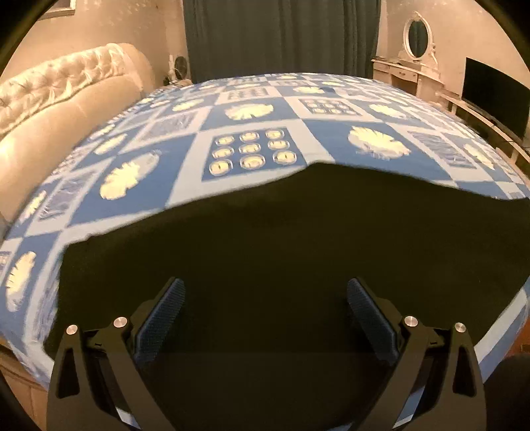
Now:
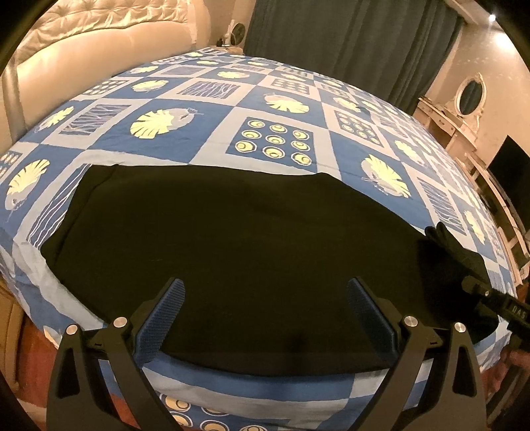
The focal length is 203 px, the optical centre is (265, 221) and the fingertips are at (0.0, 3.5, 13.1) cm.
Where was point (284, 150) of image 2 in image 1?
[263, 155]
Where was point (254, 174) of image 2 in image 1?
[238, 192]
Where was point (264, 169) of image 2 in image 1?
[248, 182]
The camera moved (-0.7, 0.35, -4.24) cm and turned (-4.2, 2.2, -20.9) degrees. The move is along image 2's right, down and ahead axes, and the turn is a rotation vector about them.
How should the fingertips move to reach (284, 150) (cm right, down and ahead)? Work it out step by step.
Same point in image 1: (263, 155)
Lens distortion: small
With the camera's turn undone = (263, 155) rotated by (4.2, -2.2, 20.9) degrees = (282, 141)
Parallax in y = 141 - 150 = -9 px, too small to triangulate
Depth by eye ≈ 32.5 cm
Right of the camera ≈ 3.2 cm
Down from the camera ≈ -11.8 cm
Offset = (right, down, depth) - fingertips = (3.2, -11.8, 32.5) - (0.0, 3.5, 13.1) = (3.2, -15.3, 19.4) cm
Between the fingers? no
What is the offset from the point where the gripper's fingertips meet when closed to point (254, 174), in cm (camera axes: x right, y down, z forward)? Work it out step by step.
Same point in image 1: (238, 192)
Lens distortion: small
With the camera's turn undone = (238, 192) rotated by (4.2, -2.2, 20.9) degrees = (245, 167)
Parallax in x = 245 - 254 = -9 px, too small to triangulate
Depth by eye ≈ 23.7 cm
Right of the camera = (x - centre x) · depth / focal length = (254 - 265) · 23.7 / 203 = -1.3 cm
Down from the camera = (y - centre y) · depth / focal length = (174 - 221) · 23.7 / 203 = -5.5 cm
Offset = (right, down, depth) - fingertips = (-1.3, -5.5, 23.7) - (0.0, 3.5, 13.1) = (-1.3, -9.0, 10.6) cm
Between the fingers? no
